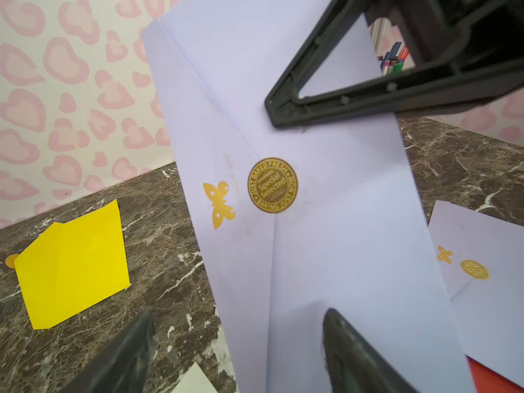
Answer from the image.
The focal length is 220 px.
Suppose the lens is sharp at the distance of the yellow envelope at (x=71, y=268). Is the gold seal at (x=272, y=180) blurry from being in front of the focus or behind the focus?
Answer:
in front of the focus
Cropping in from just one edge, from which edge, bottom or top, would the yellow envelope survive longer than the gold seal?
Answer:
top
If this photo were rotated 180 degrees, which would then sit nearer the bottom edge, the gold seal or the yellow envelope?
Answer:
the gold seal
If the arm drove the camera straight at either of the gold seal or the yellow envelope at the same speed, which would leave less time to stop before impact?
Answer:
the gold seal
Suppose the image is cut in two down the middle and only the right piece is saved. Is the yellow envelope in the saved piece?
Answer:
no
